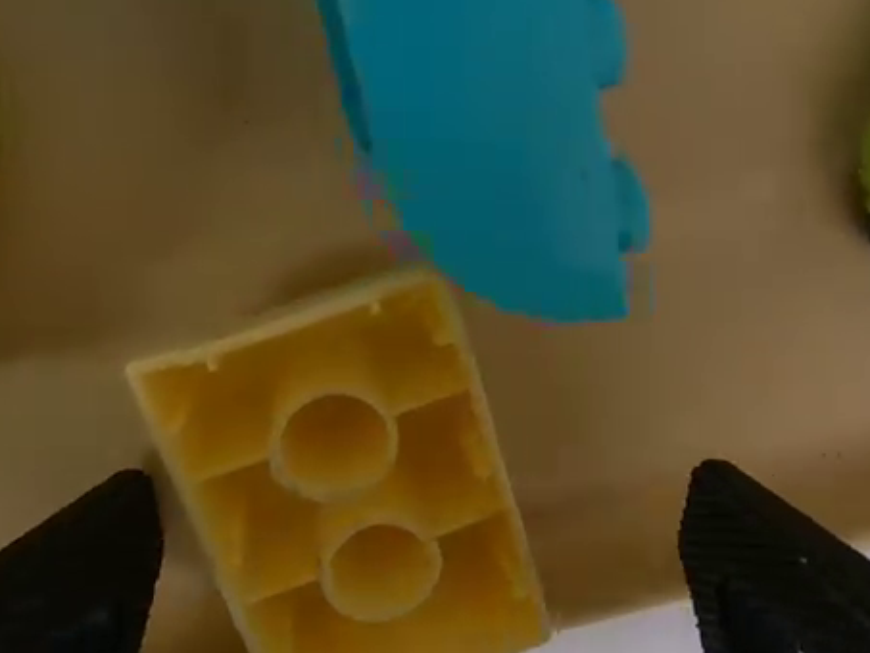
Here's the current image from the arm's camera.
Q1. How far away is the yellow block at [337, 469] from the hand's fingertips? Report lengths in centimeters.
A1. 1.9

